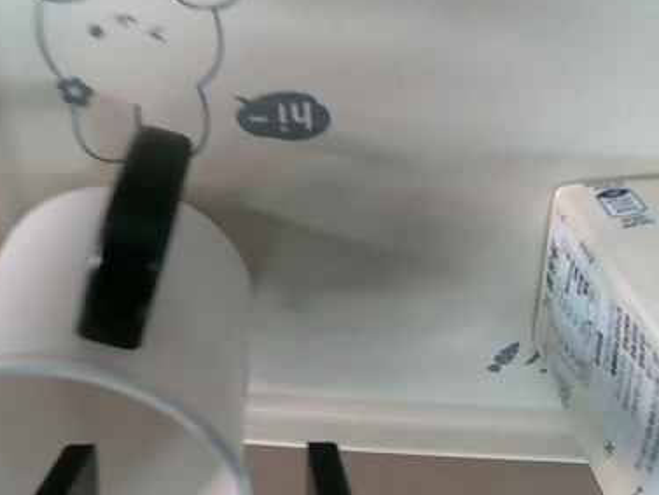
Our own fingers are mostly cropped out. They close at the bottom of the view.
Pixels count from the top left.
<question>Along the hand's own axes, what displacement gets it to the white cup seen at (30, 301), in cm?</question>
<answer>Left: 4.3 cm, up: 4.2 cm, forward: 0.9 cm.</answer>
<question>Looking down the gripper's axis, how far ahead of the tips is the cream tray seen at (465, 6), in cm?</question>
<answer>3.0 cm.</answer>
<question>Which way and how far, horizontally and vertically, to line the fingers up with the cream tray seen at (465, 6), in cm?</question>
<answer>Right: 7.0 cm, up: 11.9 cm.</answer>
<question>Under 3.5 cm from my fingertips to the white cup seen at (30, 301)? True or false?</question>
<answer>False.</answer>
